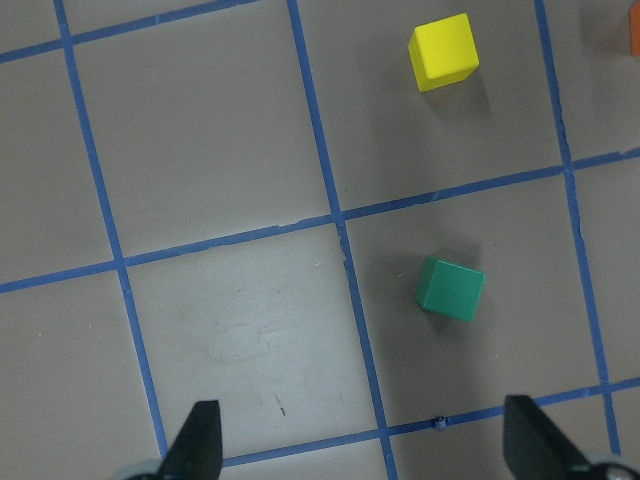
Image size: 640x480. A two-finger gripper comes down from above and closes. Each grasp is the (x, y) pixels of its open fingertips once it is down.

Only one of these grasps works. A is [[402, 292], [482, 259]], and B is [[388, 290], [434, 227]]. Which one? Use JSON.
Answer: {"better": "A", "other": "slips"}

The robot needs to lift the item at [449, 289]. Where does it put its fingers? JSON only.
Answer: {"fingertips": [[424, 317], [472, 255]]}

